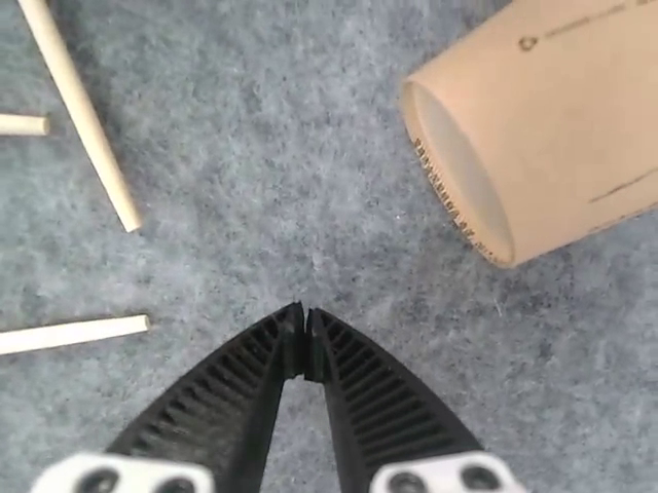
<question>From where this photo was taken, how far away is the point at (138, 242)?
A. 0.249 m B. 0.065 m C. 0.128 m</question>
<answer>C.</answer>
<question>Guess how far the point at (29, 160) is from the lens.
A. 0.080 m B. 0.122 m</question>
<answer>B.</answer>
<question>Estimate the camera's range to the point at (120, 294).
A. 0.128 m B. 0.073 m</question>
<answer>A.</answer>
<question>From the camera's point of view, which is nearer: the point at (132, 339) or the point at (615, 193)?
A. the point at (132, 339) B. the point at (615, 193)</question>
<answer>B.</answer>
<question>Camera-to-point at (369, 30) range?
A. 0.093 m B. 0.135 m</question>
<answer>B.</answer>
